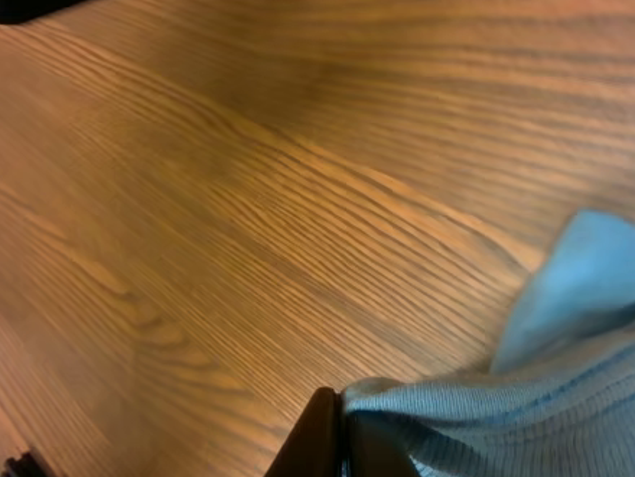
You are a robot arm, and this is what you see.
depth to the spot at (25, 324): 45.5 centimetres
measured depth of the spot at (186, 432): 34.1 centimetres
the spot at (357, 44) ↔ the spot at (186, 432) distance: 28.7 centimetres
deeper of the spot at (22, 164) and the spot at (357, 44): the spot at (22, 164)
sensor-to-spot at (393, 233) distance: 25.9 centimetres
camera-to-spot at (397, 221) distance: 25.8 centimetres
